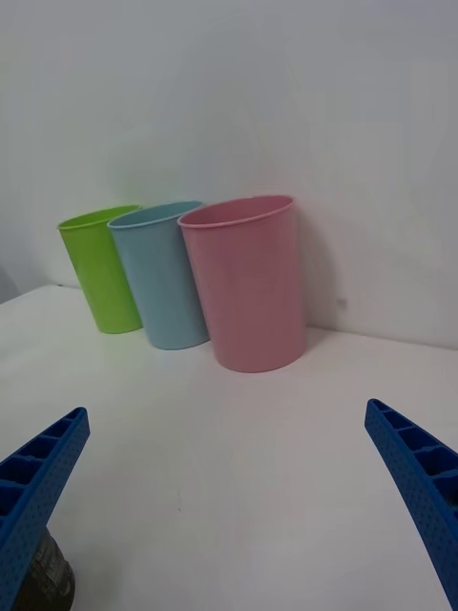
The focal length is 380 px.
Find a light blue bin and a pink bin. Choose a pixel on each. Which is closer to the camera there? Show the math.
Light blue bin: pixel (166, 276), depth ≈ 58.1 cm
Pink bin: pixel (250, 286), depth ≈ 47.9 cm
Comparison: 47.9 < 58.1
Closer to the camera: pink bin
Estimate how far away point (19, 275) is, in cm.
127.3
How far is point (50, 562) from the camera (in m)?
0.277
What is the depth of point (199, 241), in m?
0.470
